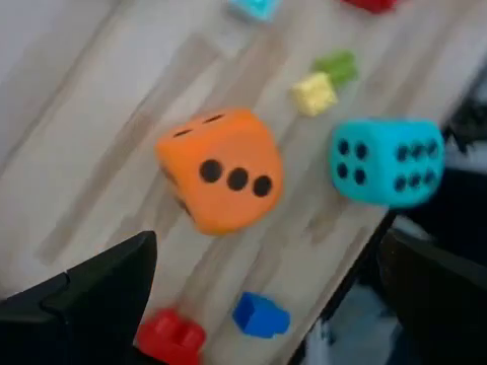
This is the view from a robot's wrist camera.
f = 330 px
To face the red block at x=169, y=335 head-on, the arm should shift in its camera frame down.
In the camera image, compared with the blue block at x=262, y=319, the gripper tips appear higher.
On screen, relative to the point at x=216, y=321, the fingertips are higher.
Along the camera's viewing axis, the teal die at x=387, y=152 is 29.4 cm out.
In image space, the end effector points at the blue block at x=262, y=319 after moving down.
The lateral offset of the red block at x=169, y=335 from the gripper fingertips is 7.5 cm left.
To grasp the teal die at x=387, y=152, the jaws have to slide right.
